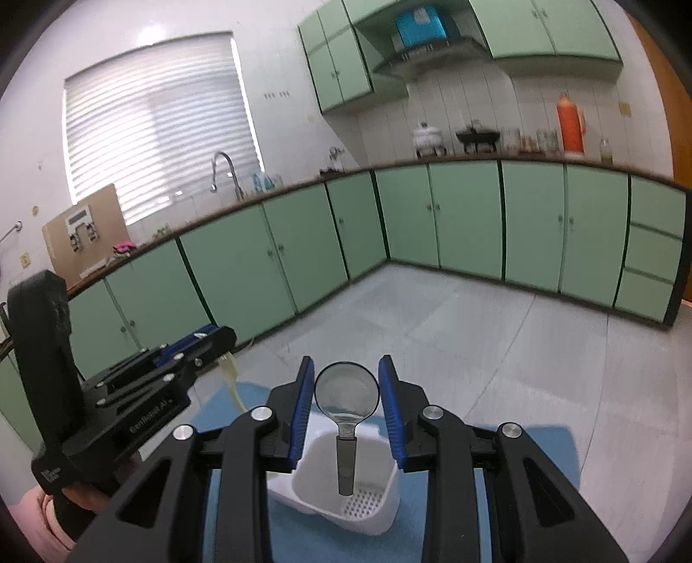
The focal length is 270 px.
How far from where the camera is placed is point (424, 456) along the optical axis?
0.216ft

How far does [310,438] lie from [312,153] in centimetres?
231.4

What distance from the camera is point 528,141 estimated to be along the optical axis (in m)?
1.048

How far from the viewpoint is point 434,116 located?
171.6 cm

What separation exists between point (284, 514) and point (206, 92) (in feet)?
7.587

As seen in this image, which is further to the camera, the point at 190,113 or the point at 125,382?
the point at 190,113

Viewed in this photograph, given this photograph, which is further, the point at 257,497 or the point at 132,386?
the point at 132,386

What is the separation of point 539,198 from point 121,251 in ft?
6.946

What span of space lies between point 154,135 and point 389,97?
185.3 cm

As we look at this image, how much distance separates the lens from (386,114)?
2.030m

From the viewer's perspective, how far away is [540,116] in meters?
1.099

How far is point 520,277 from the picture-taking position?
133.4cm

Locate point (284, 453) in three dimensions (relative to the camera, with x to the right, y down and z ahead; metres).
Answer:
(-0.018, 0.046, 0.066)

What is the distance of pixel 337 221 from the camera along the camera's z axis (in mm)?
1729

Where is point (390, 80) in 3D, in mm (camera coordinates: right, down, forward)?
(353, -1708, 1582)

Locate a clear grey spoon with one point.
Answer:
(347,394)

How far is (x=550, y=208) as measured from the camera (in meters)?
1.004

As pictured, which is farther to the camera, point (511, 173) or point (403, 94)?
point (403, 94)
